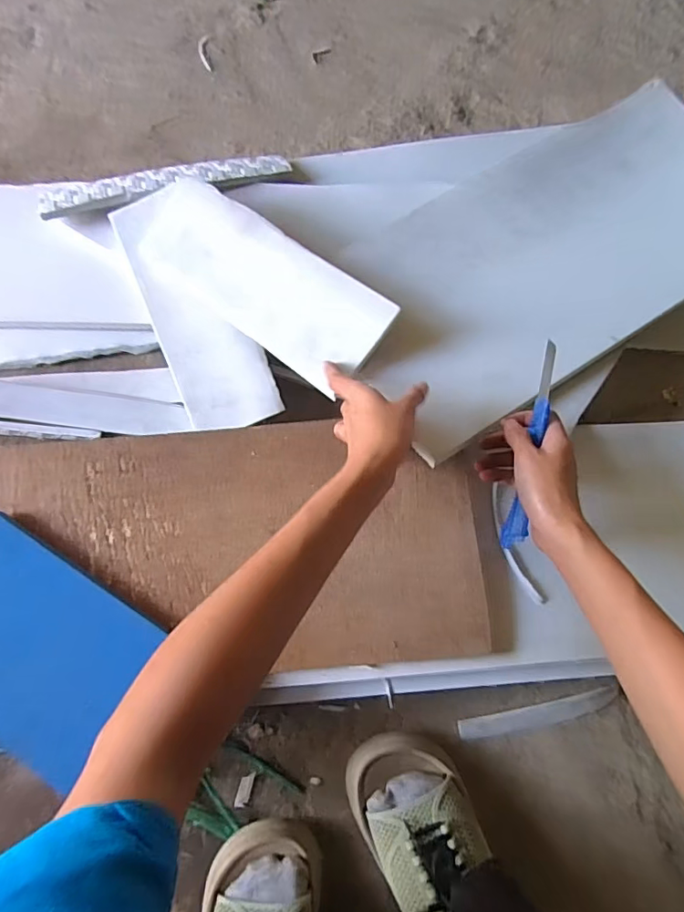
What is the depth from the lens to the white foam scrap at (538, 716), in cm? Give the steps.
Opposite edges: (458, 735), (618, 695)
Actual span across the view ~ 16.9 cm
Span in the image = sqrt((618 - 458)**2 + (735 - 695)**2) = 165 px
Focal length ~ 510 px
Distance = focal length * actual span / span in the image = 510 * 16.9 / 165 = 52.2 cm
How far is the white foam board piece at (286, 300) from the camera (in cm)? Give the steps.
Opposite edges: (157, 214), (369, 356)
Actual span across the view ~ 26.0 cm
Span in the image = sqrt((369 - 157)**2 + (356 - 214)**2) = 255 px
Distance = focal length * actual span / span in the image = 510 * 26.0 / 255 = 52.0 cm
